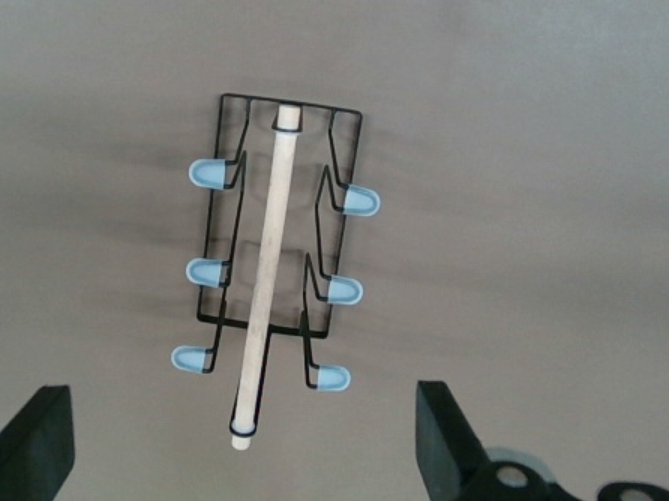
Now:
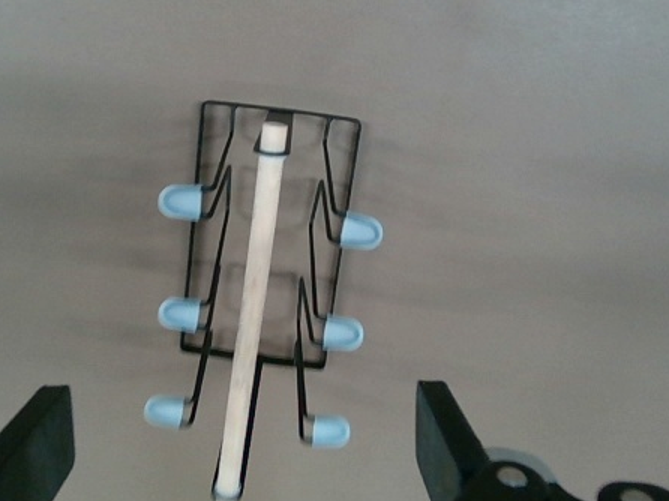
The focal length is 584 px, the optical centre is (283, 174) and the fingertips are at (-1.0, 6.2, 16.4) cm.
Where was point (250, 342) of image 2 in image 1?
[265, 293]
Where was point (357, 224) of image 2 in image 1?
[358, 194]
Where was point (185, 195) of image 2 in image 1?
[211, 168]
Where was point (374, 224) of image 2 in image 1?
[372, 195]
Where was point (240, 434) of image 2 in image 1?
[255, 377]
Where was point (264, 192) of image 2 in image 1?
[280, 163]
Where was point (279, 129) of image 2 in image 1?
[293, 110]
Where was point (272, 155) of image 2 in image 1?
[287, 131]
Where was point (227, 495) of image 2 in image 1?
[243, 432]
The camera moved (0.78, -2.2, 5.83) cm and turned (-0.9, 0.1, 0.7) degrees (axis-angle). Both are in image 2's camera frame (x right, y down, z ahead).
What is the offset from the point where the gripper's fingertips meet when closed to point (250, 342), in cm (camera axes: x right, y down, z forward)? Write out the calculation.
In image 1: (265, 293)
Lens distortion: small
With the camera's turn undone = (265, 293) rotated by (0.9, -0.1, -0.7) degrees = (265, 284)
Disparity in y = 284 − 342 = -58 px
Pixels from centre = 284 − 174 = 110 px
Depth = (focal length × move down − pixels from centre × move ahead) / disparity = (584 × (-2.2) − 110 × 5.83) / (-58) = (-1284.8 − 641.3) / (-58) = -1926.1 / (-58) = 33.2 cm
Right of the camera = (x − centre x) × depth / focal length = (250 − 283) × 33.2 / 584 = -1.9 cm
Down from the camera = (y − centre y) × depth / focal length = (342 − 174) × 33.2 / 584 = 9.6 cm
From the fingertips = (right, down, depth) − fingertips = (-1.9, 9.6, 33.2) − (-1.0, 6.2, 16.4) = (-0.9, 3.4, 16.8) cm
Between the fingers? no
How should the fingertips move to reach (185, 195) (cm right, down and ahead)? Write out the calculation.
In image 1: (211, 168)
Lens distortion: small
With the camera's turn undone = (211, 168) rotated by (0.9, -0.1, -0.7) degrees = (210, 160)
Disparity in y = 160 − 195 = -35 px
Pixels from centre = 160 − 174 = -14 px
Depth = (focal length × move down − pixels from centre × move ahead) / disparity = (584 × (-2.2) − (-14) × 5.83) / (-35) = (-1284.8 − (-81.62)) / (-35) = -1203.18 / (-35) = 34.4 cm
Right of the camera = (x − centre x) × depth / focal length = (185 − 283) × 34.4 / 584 = -5.8 cm
Down from the camera = (y − centre y) × depth / focal length = (195 − 174) × 34.4 / 584 = 1.2 cm
From the fingertips = (right, down, depth) − fingertips = (-5.8, 1.2, 34.4) − (-1.0, 6.2, 16.4) = (-4.8, -5.0, 18.0) cm
Between the fingers? no
